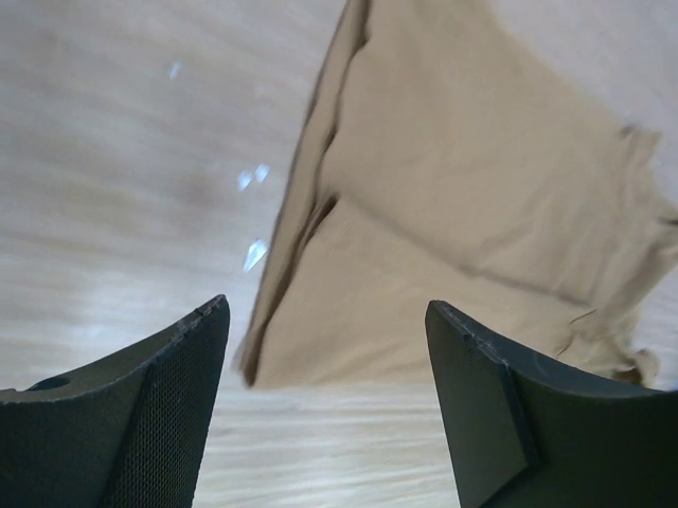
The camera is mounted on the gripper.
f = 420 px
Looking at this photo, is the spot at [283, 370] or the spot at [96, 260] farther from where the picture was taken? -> spot at [283, 370]
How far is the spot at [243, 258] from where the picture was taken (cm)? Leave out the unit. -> 22.6
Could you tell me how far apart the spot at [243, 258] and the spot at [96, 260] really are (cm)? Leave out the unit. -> 7.0
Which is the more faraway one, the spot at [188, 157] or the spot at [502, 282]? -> spot at [502, 282]
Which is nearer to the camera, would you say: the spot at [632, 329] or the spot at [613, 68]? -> spot at [613, 68]
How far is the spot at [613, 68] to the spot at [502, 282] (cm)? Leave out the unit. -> 21.6
